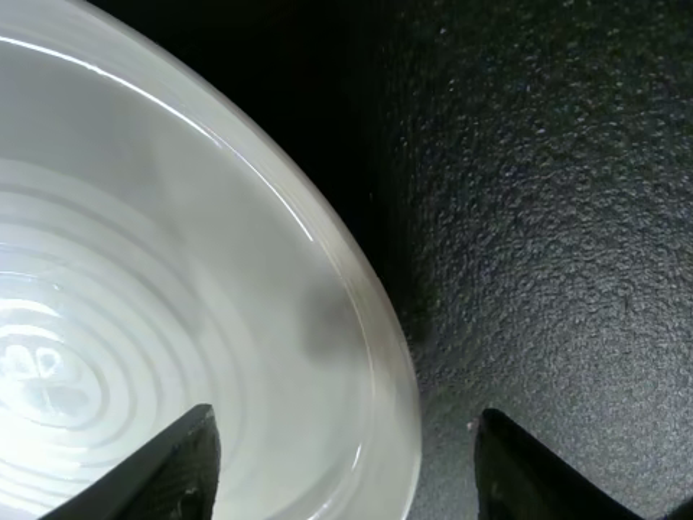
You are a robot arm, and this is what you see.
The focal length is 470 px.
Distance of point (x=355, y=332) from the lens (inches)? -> 3.9 in, roughly.
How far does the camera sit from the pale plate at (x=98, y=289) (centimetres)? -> Depth: 10.0 cm.
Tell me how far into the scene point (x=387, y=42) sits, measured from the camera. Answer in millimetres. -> Around 81 mm.
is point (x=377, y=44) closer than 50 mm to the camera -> no
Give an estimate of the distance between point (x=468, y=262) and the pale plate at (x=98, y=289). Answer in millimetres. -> Roughly 79 mm.
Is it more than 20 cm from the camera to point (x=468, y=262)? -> no
